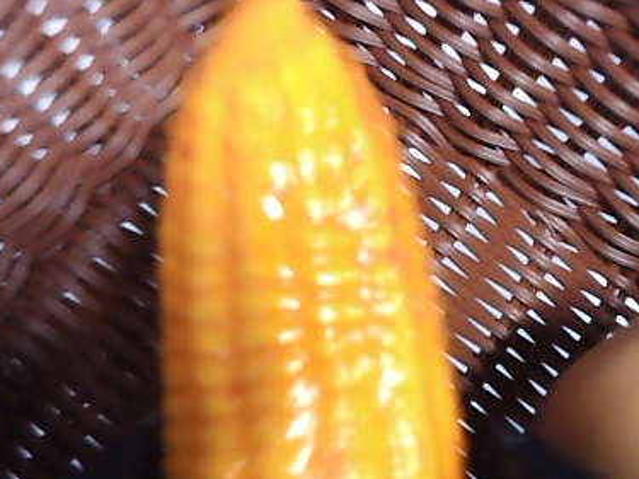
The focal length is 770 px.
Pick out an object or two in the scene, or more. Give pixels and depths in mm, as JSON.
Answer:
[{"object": "corn", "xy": [305, 389], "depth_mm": 98}]

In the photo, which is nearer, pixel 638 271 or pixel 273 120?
pixel 273 120

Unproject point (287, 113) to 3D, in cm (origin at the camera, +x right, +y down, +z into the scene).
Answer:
(-0.4, -1.7, 10.5)

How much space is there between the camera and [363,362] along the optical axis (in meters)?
0.101

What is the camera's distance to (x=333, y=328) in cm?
10.0

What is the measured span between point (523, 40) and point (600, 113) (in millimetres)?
27

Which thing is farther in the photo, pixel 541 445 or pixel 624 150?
pixel 624 150

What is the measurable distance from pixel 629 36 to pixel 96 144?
13.7 centimetres

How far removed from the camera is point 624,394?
0.511 ft

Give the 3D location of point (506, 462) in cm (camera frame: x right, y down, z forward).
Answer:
(2.8, 3.3, 11.3)

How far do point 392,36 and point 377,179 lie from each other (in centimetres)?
10.7

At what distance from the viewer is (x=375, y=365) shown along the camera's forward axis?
0.331ft

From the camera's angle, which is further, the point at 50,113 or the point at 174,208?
the point at 50,113

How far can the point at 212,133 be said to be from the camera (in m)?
0.105

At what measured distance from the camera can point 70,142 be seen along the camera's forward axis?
20.4 centimetres

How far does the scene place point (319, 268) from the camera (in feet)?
0.333

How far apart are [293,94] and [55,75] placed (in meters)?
0.104

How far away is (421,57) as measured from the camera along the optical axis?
0.675ft
